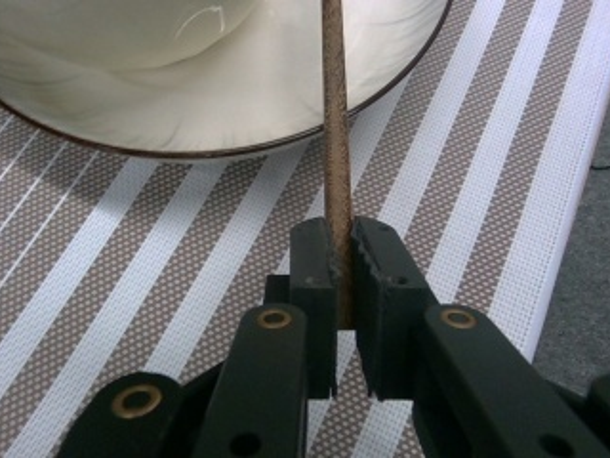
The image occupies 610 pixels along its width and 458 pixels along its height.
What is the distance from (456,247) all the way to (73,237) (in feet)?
0.43

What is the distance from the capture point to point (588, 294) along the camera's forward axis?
79.2cm

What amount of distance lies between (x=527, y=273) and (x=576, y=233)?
32.78 inches

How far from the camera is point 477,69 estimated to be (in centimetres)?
16.6

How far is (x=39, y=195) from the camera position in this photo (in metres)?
0.15

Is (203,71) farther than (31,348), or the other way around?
(203,71)

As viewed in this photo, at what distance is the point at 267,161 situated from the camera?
15.2cm

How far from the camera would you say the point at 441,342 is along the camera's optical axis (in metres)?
0.07

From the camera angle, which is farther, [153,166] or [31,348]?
[153,166]

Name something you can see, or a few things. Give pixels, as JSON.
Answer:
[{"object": "brown chopstick", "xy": [336, 144]}]

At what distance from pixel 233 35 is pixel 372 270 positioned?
120 mm

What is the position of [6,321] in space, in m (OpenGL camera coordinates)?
(-0.097, -0.030, -0.133)

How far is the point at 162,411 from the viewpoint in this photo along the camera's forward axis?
0.05 m

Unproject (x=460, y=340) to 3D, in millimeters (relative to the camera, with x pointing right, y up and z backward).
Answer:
(24, -18, -65)

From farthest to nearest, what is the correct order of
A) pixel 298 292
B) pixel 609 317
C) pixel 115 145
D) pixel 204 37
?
pixel 609 317 → pixel 204 37 → pixel 115 145 → pixel 298 292

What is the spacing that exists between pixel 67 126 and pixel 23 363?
75 millimetres

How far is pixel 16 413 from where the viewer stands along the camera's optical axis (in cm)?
12.4

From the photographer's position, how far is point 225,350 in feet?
0.43
